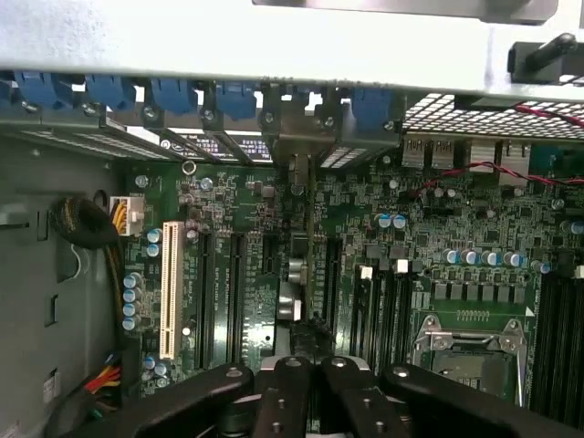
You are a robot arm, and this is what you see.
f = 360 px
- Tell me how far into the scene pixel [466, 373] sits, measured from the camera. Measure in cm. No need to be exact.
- ~24 centimeters
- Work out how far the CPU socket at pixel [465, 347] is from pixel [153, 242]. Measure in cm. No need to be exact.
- ~21 centimeters
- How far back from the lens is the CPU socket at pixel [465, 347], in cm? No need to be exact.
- ~23 centimeters
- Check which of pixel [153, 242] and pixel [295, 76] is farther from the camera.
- pixel [153, 242]
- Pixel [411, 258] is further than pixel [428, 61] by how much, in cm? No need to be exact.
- ~15 centimeters
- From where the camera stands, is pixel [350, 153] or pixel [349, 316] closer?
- pixel [350, 153]
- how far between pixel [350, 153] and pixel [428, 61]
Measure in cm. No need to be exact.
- ~7 centimeters
